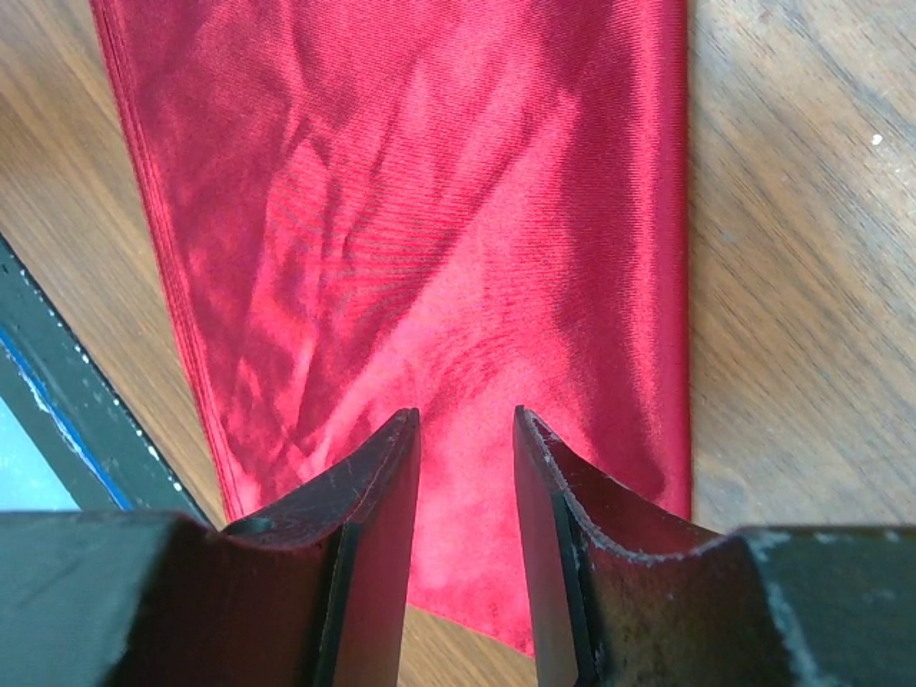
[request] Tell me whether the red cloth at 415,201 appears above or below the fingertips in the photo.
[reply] above
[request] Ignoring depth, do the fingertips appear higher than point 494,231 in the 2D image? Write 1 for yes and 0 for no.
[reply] 0
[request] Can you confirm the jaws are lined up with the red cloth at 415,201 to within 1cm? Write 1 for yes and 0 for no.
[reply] 0
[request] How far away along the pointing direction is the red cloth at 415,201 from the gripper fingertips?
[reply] 8.0cm
